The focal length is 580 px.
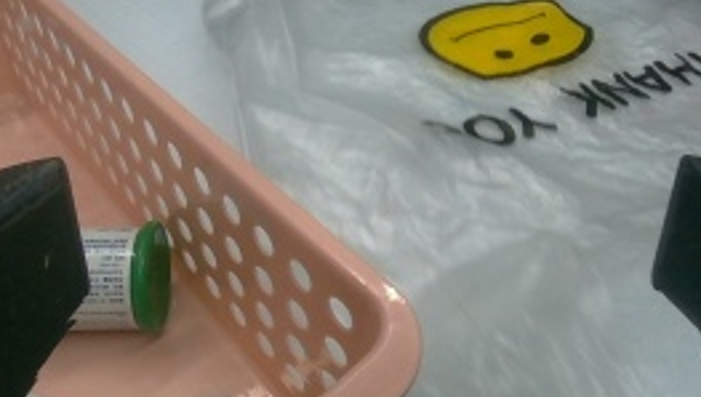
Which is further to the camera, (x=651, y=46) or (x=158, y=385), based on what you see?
(x=651, y=46)

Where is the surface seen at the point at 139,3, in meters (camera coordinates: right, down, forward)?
(-0.142, -0.131, 0.391)

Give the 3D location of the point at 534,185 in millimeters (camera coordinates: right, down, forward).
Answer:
(88, -6, 277)

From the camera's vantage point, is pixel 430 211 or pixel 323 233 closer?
pixel 323 233

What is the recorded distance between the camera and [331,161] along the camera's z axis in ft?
0.925

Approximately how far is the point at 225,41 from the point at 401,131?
0.441 feet

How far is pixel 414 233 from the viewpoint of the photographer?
25.1 cm

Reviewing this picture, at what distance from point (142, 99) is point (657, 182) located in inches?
9.40

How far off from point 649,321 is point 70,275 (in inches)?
8.48

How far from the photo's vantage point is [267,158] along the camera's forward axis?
282 mm

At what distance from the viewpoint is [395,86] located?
1.081ft

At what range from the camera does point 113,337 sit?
20.4 centimetres

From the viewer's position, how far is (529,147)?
11.68 inches

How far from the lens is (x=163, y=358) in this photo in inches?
7.82

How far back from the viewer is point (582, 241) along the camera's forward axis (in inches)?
9.94

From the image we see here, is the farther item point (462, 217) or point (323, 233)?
point (462, 217)

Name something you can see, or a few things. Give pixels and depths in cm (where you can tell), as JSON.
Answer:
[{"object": "basket", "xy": [363, 334]}, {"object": "green-capped bottle", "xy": [131, 281], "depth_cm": 18.2}, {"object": "bag", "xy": [579, 161], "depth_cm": 29.2}]

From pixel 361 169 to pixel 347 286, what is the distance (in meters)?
0.154
